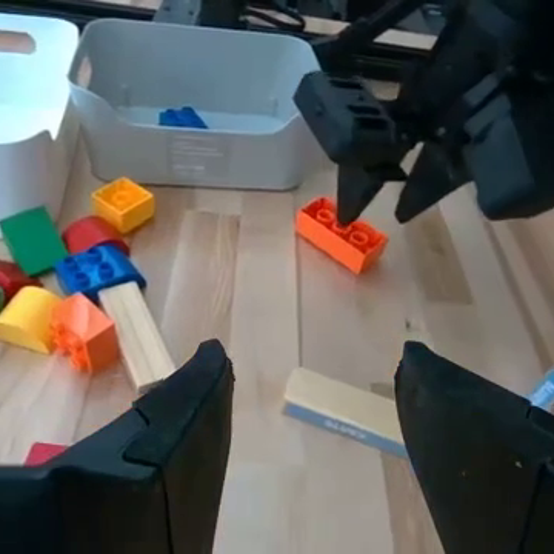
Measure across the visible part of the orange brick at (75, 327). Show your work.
True span ~ 4.4 cm
Opposite edges: (55, 307), (111, 362)
Span in the image = sqrt((111 - 55)**2 + (362 - 307)**2) = 78 px
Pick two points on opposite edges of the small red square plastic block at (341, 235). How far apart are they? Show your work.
True span ~ 6.8 cm
Opposite edges: (301, 209), (376, 258)
Span in the image = sqrt((376 - 301)**2 + (258 - 209)**2) = 90 px
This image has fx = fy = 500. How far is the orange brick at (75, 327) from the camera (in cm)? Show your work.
Depth = focal length * true span / span in the image = 500 * 4.4 / 78 = 28.2 cm
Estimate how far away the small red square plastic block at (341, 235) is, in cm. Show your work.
Depth = focal length * true span / span in the image = 500 * 6.8 / 90 = 37.8 cm
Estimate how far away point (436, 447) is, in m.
0.084
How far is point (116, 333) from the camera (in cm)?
27.9
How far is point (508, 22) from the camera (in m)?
0.230
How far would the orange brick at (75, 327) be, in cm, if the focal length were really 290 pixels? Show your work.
Depth = focal length * true span / span in the image = 290 * 4.4 / 78 = 16.4 cm
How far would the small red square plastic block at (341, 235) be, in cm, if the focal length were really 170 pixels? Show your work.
Depth = focal length * true span / span in the image = 170 * 6.8 / 90 = 12.8 cm
